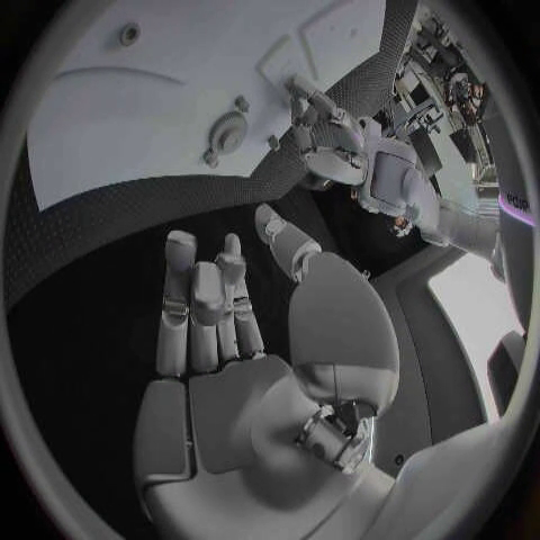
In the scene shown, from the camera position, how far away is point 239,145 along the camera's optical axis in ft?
0.66

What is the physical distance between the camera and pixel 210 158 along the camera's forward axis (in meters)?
0.19

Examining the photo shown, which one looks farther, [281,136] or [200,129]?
[281,136]

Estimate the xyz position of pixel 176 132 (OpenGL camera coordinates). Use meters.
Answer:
(-0.103, 0.127, -0.129)

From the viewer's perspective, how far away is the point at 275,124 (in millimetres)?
235

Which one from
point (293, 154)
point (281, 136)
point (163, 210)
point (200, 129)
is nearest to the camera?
point (200, 129)

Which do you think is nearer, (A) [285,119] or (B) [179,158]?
(B) [179,158]

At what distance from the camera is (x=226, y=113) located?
0.508 ft

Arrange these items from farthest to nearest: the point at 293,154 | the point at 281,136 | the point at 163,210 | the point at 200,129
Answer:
1. the point at 293,154
2. the point at 281,136
3. the point at 163,210
4. the point at 200,129

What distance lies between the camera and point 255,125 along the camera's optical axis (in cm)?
20.9

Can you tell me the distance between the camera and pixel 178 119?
0.387ft

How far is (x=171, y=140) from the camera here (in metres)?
0.13

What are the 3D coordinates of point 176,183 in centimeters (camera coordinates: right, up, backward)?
(-14.3, 10.9, -20.3)

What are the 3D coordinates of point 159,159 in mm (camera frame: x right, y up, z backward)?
(-131, 109, -141)

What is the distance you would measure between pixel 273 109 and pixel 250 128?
4.8 centimetres

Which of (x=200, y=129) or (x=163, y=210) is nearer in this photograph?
(x=200, y=129)

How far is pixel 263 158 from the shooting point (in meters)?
0.33

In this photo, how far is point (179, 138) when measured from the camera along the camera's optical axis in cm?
14.0

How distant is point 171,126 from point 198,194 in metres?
0.16

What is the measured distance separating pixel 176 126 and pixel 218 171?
0.454 feet

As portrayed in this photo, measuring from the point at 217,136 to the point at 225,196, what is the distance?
0.20m

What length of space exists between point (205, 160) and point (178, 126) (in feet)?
0.23
